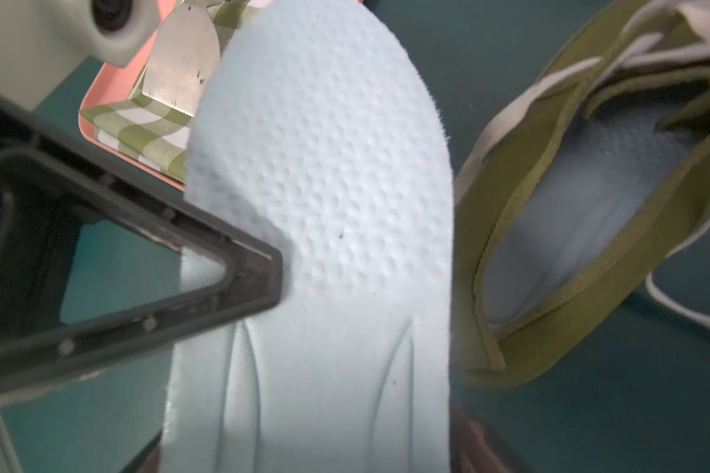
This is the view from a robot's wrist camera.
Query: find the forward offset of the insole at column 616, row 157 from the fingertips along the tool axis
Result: 12.9 cm
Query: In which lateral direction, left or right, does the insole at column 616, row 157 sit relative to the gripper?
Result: right
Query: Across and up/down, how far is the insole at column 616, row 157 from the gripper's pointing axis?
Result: 18.4 cm to the right; 5.1 cm up
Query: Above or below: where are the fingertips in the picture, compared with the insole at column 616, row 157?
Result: below
